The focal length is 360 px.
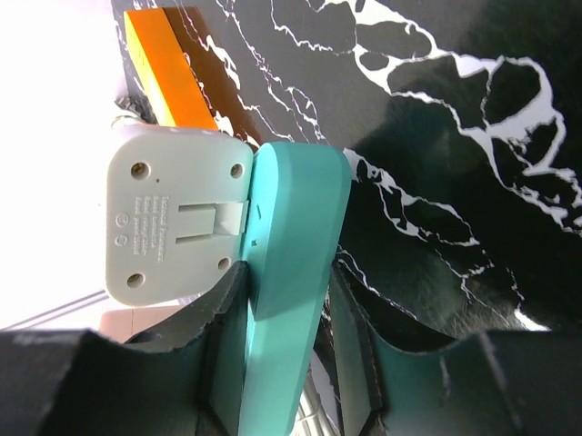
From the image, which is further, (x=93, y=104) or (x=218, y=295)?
(x=93, y=104)

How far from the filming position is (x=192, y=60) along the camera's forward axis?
0.283 m

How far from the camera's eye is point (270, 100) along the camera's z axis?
0.650ft

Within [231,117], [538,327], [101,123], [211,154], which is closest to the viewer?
[538,327]

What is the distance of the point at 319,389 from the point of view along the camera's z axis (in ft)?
0.923

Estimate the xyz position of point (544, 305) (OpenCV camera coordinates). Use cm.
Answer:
(7.2, 2.4, 10.2)

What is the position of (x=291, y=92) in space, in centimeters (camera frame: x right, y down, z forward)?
(-0.2, -6.5, 17.8)

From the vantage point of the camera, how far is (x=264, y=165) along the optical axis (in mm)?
131

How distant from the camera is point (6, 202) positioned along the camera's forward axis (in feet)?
2.102

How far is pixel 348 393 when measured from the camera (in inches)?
3.64

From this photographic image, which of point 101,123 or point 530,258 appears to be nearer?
point 530,258

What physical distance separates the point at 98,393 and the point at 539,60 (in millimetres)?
108

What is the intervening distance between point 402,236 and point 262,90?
117mm

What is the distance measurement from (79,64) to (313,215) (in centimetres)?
56.4

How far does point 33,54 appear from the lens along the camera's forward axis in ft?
1.580

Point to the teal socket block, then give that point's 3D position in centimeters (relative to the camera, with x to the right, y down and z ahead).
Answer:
[291, 262], at (-0.1, 1.5, 13.0)

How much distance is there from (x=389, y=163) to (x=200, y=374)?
0.102m

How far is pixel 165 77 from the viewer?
28.3cm
